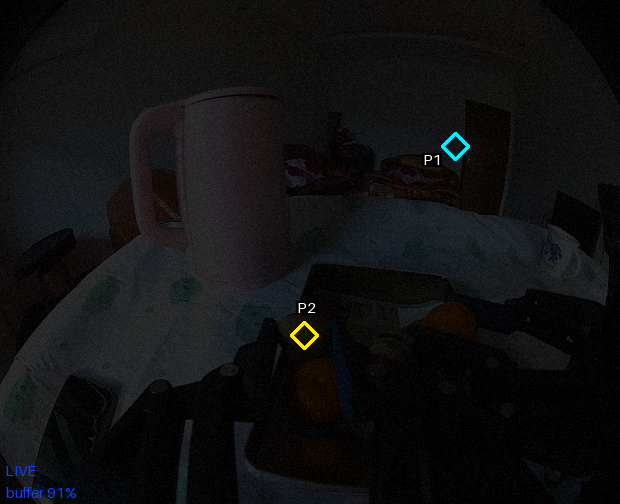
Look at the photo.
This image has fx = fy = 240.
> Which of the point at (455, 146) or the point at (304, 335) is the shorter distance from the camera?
The point at (304, 335).
